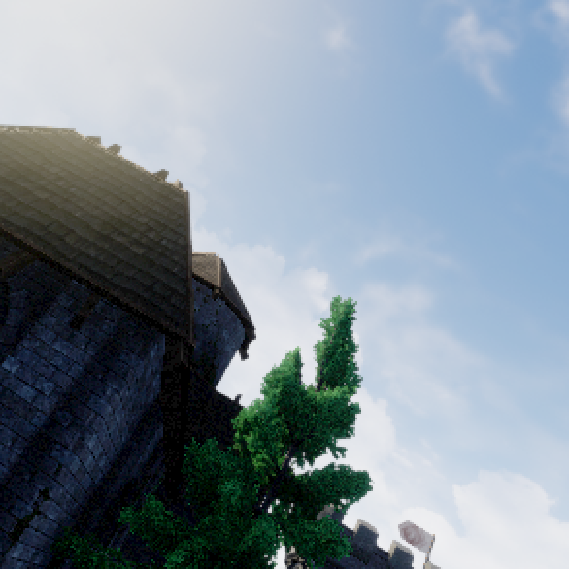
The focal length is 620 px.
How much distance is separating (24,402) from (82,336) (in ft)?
3.66

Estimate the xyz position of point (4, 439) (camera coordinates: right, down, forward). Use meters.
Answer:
(-3.67, 1.93, 8.68)

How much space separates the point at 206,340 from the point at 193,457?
36.5ft

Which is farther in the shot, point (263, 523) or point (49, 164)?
point (49, 164)

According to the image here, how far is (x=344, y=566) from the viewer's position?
4436cm

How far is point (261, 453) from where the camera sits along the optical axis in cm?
1274

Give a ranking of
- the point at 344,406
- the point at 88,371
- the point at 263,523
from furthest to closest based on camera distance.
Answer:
the point at 344,406 > the point at 263,523 > the point at 88,371

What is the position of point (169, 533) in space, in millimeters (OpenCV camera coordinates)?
(-1807, 3731, 10697)

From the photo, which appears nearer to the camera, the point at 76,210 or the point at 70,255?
the point at 70,255

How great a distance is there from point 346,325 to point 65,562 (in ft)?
22.3

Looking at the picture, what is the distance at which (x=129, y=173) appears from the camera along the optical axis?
40.5 ft

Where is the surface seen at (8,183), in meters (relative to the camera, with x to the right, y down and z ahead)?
(-4.75, -1.77, 10.48)

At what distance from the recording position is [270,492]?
12287 millimetres

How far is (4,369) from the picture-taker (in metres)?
9.00

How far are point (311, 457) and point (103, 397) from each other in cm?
554

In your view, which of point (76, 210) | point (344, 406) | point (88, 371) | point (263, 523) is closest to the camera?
point (88, 371)

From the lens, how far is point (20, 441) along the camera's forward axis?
8.70 metres

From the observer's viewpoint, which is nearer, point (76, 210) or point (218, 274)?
point (76, 210)

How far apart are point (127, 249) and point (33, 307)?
166 cm

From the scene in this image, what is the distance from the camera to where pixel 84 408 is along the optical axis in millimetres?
9170

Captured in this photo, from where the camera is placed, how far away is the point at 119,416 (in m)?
10.2

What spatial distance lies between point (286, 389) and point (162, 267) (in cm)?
374

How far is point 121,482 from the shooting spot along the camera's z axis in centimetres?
1244
